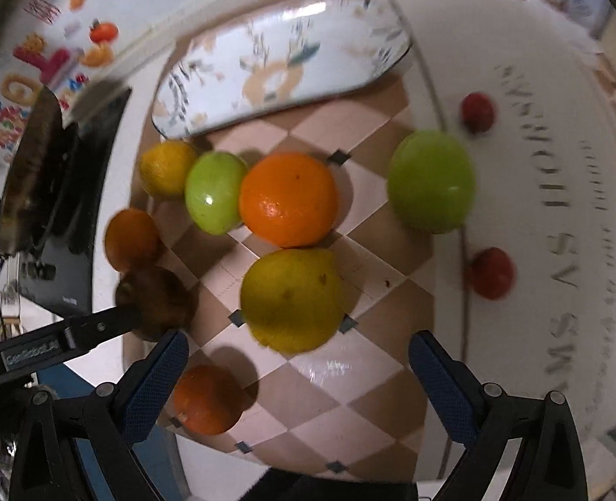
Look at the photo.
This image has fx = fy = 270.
viewer distance to the lemon at column 291, row 299 - 13 cm
viewer distance to point column 466, row 259 - 15 cm
point column 213, row 404 z distance from camera - 15 cm
point column 466, row 259 ↔ the lemon at column 291, row 299 distance - 11 cm
point column 230, row 36 depth value - 23 cm
farther one between point column 270, row 82 and point column 123, row 331 - point column 270, row 82
